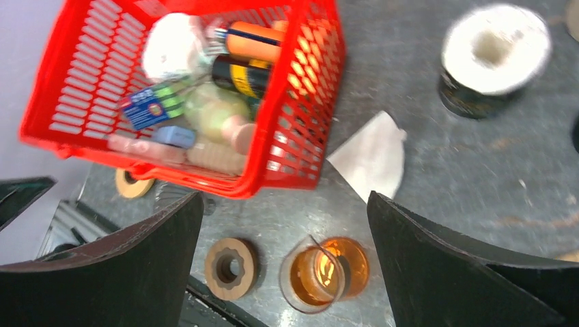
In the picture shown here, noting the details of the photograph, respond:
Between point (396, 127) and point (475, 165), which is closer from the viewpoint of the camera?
point (475, 165)

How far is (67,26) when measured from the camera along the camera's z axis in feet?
1.564

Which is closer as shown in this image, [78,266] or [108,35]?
[78,266]

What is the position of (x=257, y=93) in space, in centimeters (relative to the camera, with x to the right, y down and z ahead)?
(-4.6, -10.6, 44.2)

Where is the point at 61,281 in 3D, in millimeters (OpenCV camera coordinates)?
(-44, 23, 57)

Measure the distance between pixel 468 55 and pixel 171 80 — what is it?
1.443ft

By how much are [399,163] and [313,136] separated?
13.3 centimetres

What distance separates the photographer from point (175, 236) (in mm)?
112

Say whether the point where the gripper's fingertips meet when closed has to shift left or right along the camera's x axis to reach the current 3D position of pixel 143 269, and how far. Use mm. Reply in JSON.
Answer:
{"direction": "left", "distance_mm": 42}

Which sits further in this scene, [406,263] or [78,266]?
[406,263]

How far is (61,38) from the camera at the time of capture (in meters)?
0.472

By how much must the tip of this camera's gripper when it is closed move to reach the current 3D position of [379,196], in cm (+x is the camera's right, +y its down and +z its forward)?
(4.4, -0.3, -1.5)

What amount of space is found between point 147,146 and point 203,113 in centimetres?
11.1

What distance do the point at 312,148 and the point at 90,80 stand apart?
16.83 inches

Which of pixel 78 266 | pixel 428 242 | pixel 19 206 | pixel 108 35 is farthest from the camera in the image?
pixel 108 35

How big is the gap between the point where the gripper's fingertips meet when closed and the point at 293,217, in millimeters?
343

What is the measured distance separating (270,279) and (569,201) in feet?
1.347

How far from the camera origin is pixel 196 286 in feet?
1.832

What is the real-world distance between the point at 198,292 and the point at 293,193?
0.272m

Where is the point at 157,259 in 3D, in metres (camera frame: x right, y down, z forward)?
(-0.044, 0.032, 0.098)

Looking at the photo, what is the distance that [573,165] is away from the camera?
346 millimetres

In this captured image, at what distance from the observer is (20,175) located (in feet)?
2.212

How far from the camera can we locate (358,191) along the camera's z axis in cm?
44.7

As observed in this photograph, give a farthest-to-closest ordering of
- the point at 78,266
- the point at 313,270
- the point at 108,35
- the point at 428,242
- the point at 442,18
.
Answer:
the point at 108,35 → the point at 442,18 → the point at 313,270 → the point at 428,242 → the point at 78,266

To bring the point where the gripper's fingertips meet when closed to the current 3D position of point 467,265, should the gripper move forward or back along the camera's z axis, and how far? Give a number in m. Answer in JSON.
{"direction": "back", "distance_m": 0.082}

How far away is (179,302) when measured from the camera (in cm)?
11.9

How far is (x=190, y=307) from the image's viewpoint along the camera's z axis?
0.530m
